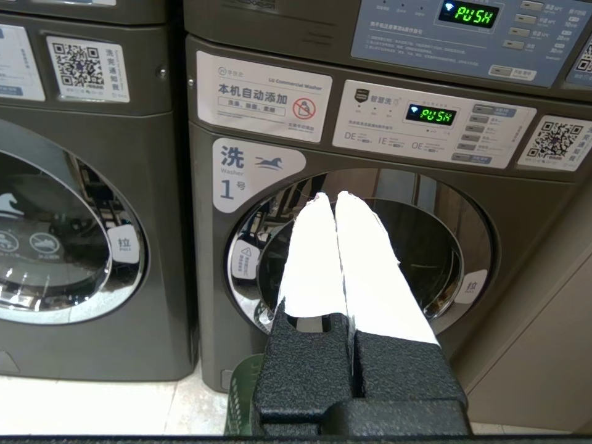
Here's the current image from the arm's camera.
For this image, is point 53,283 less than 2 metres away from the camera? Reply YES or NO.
YES

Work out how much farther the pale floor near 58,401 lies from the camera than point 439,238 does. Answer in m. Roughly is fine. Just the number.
0.35

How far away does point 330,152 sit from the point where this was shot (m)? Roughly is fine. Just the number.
0.61

